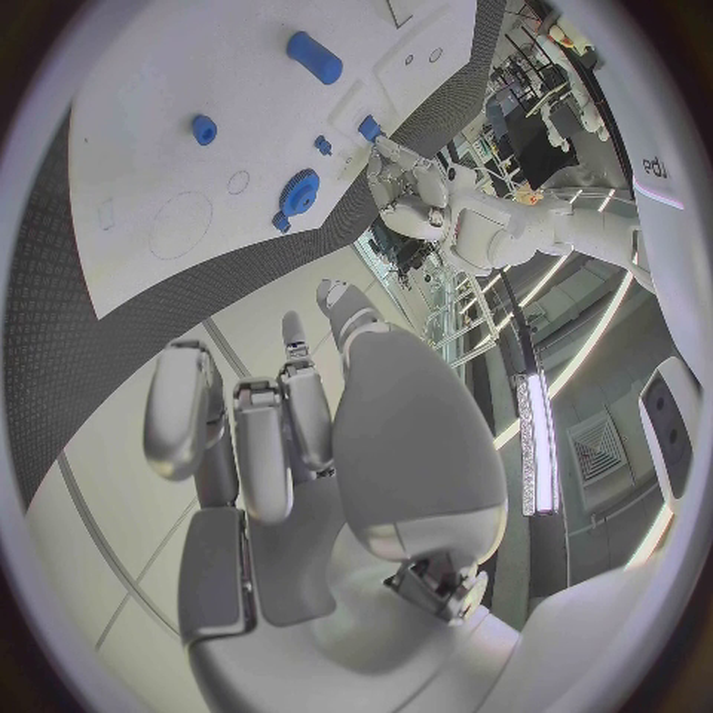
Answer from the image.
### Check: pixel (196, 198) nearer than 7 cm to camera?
No

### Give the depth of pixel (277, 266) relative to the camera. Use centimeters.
40 cm

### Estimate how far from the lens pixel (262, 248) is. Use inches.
12 in

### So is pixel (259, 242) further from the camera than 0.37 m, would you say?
No

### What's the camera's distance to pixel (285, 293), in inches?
48 in

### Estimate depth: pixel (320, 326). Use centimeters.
134 cm

